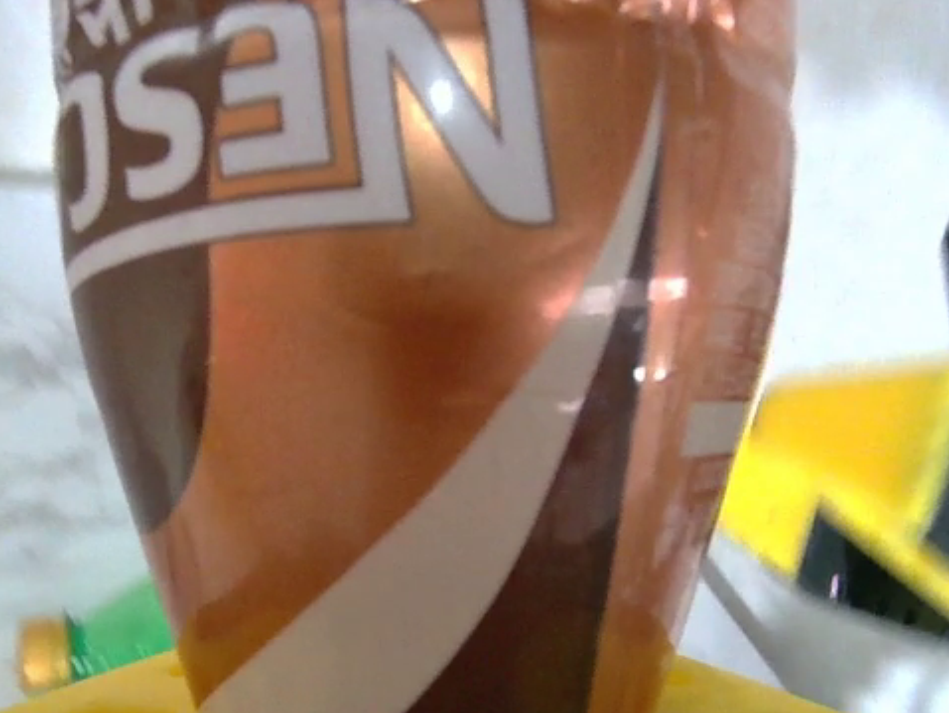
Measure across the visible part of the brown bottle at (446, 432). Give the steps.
Real span ≈ 5.2 cm
Edges: (108, 432), (735, 432)
Span in the image = 735 - 108 = 627 px
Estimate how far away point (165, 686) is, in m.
0.077
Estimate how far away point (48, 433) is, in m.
0.408
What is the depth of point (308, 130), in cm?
5.3
